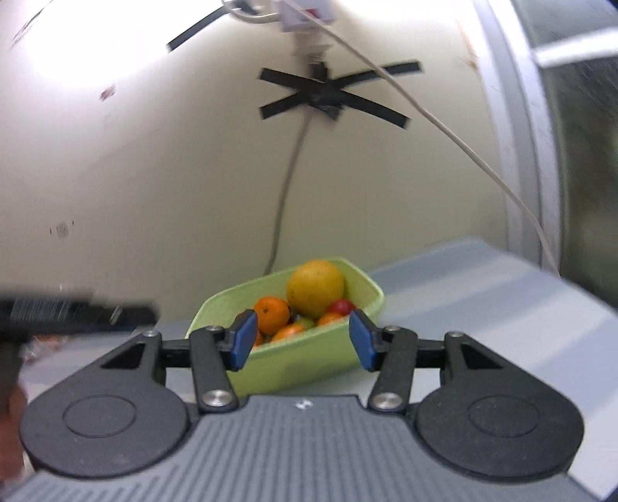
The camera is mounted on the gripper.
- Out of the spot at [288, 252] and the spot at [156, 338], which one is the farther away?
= spot at [288, 252]
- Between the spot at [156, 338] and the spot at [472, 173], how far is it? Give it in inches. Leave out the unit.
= 16.7
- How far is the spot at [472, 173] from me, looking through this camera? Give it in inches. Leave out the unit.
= 14.0
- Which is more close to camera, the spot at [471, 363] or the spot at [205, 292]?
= spot at [471, 363]
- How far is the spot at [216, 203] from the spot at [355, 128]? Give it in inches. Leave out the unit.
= 8.3
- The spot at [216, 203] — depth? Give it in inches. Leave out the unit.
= 14.7
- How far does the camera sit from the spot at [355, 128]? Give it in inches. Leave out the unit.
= 13.5
